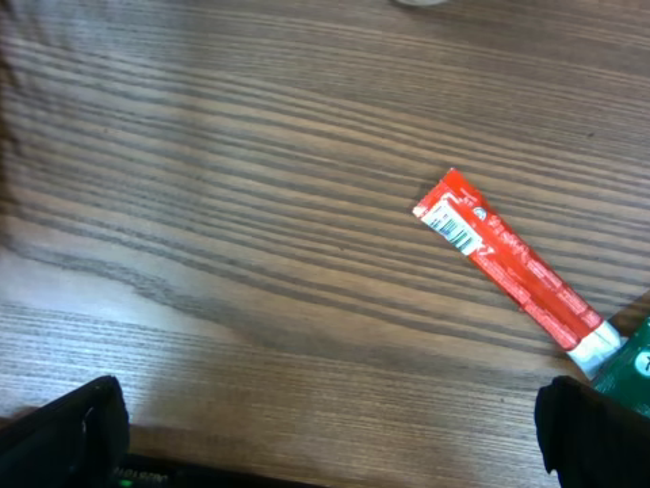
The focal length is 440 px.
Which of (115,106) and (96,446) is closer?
(96,446)

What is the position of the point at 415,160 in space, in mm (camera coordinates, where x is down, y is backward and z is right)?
(-47, -244, 51)

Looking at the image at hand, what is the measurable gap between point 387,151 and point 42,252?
0.685 feet

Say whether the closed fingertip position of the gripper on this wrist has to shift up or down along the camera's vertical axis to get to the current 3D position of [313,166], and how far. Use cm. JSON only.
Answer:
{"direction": "up", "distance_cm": 7.8}

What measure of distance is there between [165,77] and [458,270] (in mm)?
197

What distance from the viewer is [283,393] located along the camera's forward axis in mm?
265

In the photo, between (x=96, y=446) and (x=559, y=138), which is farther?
(x=559, y=138)

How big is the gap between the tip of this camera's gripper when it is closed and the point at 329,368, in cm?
17.1

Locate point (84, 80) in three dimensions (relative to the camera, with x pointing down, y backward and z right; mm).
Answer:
(-91, -248, -134)

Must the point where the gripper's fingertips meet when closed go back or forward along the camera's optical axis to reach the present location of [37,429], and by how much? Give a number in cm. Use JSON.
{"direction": "back", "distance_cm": 2.4}

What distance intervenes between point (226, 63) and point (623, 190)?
233mm

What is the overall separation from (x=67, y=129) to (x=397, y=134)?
186 millimetres

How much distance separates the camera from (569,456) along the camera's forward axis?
0.286 ft

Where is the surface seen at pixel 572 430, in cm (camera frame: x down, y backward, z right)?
(3.7, -8.6, 5.0)

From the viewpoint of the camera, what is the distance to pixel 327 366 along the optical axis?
0.857 feet

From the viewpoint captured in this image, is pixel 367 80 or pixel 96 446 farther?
pixel 367 80

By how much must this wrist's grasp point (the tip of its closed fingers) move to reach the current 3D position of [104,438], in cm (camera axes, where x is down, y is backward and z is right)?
(0.5, 0.6, -4.7)

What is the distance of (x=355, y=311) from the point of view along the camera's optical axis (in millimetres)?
256

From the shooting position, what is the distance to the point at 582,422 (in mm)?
82

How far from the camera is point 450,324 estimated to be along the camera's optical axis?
10.02 inches

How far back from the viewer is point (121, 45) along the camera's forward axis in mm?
244

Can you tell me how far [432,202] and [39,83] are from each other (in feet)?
0.753

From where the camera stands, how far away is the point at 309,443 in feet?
0.879

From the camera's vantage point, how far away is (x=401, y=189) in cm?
24.7

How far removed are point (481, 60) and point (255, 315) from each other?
0.191 meters
